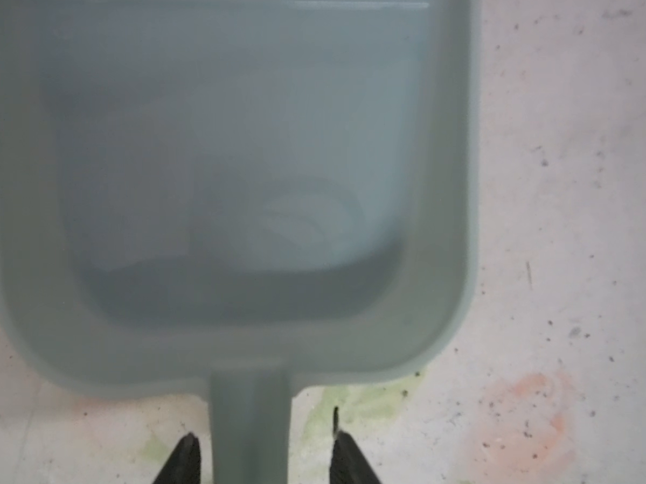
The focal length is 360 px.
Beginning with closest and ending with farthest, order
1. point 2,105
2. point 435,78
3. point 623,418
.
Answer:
point 2,105
point 435,78
point 623,418

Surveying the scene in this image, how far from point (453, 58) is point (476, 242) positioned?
55 millimetres

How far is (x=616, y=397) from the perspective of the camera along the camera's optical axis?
150 millimetres

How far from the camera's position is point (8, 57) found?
0.290ft

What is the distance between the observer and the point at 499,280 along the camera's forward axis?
0.13 meters

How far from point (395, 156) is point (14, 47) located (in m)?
0.11

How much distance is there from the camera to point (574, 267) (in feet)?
0.46

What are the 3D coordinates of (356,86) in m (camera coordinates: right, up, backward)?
(0.009, 0.044, -0.114)

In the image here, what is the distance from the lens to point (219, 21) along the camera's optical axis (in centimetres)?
10.2

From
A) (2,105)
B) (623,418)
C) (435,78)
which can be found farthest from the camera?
(623,418)

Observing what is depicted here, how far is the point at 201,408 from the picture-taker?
112 millimetres

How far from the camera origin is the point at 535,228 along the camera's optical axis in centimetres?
13.5

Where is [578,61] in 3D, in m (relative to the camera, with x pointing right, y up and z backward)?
(0.080, 0.054, -0.132)

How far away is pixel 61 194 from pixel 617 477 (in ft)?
0.71

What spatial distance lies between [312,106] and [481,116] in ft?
0.18

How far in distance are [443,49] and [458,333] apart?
0.09 meters

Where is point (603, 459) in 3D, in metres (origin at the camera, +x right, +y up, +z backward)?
(0.103, -0.077, -0.152)

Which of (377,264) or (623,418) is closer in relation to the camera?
(377,264)

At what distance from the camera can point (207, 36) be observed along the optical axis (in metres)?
0.10

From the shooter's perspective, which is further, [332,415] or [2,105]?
[332,415]

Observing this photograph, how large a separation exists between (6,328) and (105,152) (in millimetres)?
57

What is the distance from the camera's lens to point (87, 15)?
0.09 metres
